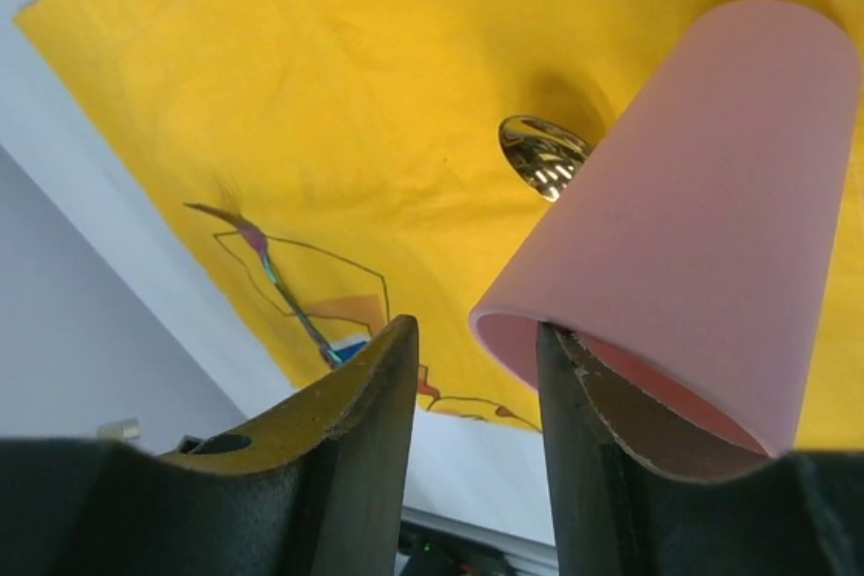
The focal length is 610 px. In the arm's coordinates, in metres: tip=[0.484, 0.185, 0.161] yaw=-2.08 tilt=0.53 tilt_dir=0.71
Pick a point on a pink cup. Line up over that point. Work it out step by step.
Pink cup: at (681, 254)
Going straight down, the gripper lands at: (478, 316)
Offset right in the image ~ 0.040 m
Offset up in the image ~ 0.023 m
Image right, in the arm's axes = (cos(yaw), sin(yaw)) = (cos(-2.08), sin(-2.08)) = (-0.487, -0.873)
Image up, in the arm's axes = (-sin(yaw), cos(yaw)) = (0.873, -0.487)
Move = offset right * image right + offset up * image up = 0.040 * (-0.487, -0.873) + 0.023 * (0.873, -0.487) = (0.001, -0.046) m
New position = tip + move = (0.484, 0.185) + (0.001, -0.046) = (0.485, 0.139) m
Length of the move = sqrt(0.001**2 + (-0.046)**2) = 0.046 m
Lined up before moving (within 0.02 m)? 0.046 >= 0.02, so no
